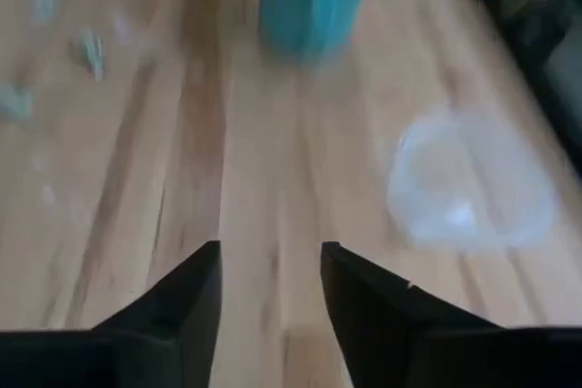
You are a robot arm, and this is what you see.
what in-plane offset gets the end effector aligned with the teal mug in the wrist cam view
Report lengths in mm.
The move is 47 mm right and 90 mm up.

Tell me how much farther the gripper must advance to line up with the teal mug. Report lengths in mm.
Estimated 263 mm.

